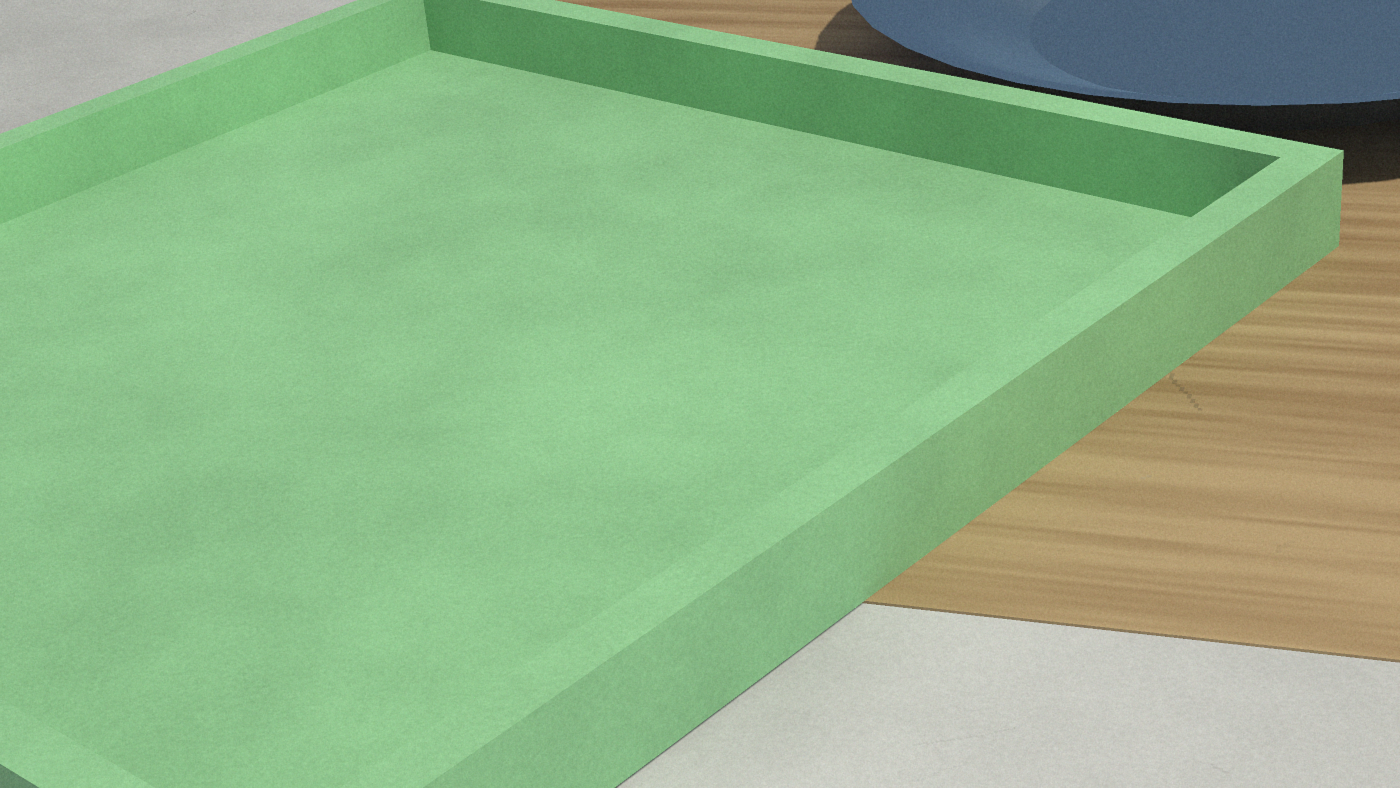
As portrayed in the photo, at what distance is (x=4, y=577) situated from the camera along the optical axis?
1.051 feet

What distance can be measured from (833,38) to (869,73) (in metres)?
0.078

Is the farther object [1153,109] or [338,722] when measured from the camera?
[1153,109]

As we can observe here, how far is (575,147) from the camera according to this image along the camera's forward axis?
454 millimetres

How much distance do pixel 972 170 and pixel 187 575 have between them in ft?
0.583

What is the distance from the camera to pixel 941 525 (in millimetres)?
312

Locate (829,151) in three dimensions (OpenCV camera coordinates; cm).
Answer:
(2.5, -4.7, 44.0)

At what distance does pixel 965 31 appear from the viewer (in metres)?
0.473

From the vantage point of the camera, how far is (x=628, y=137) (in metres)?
0.456

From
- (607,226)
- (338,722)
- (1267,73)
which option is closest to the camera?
(338,722)

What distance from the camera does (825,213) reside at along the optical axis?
1.354 feet

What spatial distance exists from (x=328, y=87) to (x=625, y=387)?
171mm

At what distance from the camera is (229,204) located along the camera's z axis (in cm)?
44.2

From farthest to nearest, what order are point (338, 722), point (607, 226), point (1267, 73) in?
point (1267, 73)
point (607, 226)
point (338, 722)

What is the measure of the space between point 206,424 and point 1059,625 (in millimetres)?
143

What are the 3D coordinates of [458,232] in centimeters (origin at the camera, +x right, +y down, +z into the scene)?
(-4.5, -3.0, 41.9)

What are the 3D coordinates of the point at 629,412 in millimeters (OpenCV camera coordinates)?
(-11, 3, 349)

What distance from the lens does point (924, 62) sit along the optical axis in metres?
0.491

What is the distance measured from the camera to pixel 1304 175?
1.222 feet

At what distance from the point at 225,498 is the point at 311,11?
25.7 cm

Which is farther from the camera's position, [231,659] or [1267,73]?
[1267,73]

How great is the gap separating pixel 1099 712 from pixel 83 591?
14.1cm

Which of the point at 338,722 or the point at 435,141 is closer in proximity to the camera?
the point at 338,722
